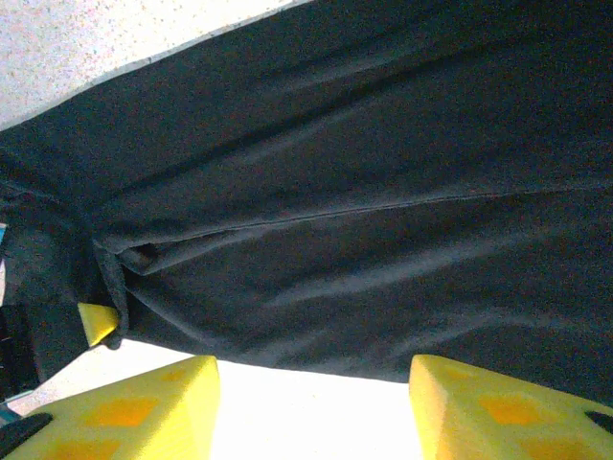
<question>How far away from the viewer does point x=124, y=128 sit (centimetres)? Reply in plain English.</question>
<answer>The range from the camera to point x=124, y=128 is 30 centimetres.</answer>
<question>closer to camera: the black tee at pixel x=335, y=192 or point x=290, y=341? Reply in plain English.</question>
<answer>Comparing the black tee at pixel x=335, y=192 and point x=290, y=341, the smaller distance from the camera belongs to the black tee at pixel x=335, y=192.</answer>
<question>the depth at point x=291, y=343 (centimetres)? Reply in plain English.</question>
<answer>The depth of point x=291, y=343 is 26 centimetres.</answer>
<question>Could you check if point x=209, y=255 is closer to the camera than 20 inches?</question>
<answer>Yes</answer>
